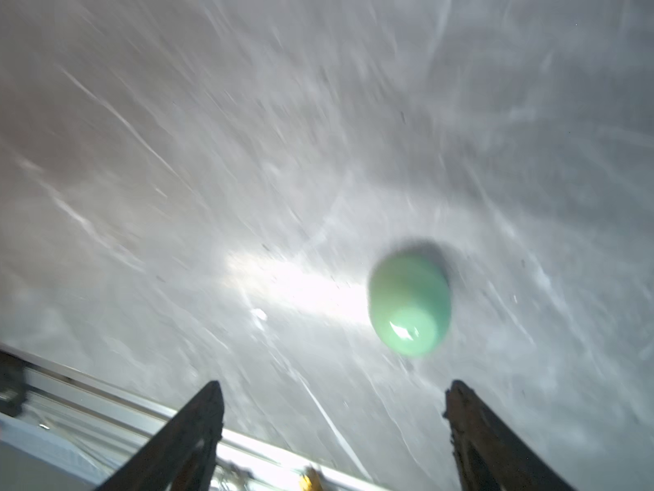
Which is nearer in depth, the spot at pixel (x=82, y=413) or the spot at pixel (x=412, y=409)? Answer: The spot at pixel (x=412, y=409).
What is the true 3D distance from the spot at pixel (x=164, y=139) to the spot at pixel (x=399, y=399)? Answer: Approx. 11.0 in.
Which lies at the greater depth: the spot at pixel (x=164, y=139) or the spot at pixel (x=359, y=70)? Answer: The spot at pixel (x=164, y=139).
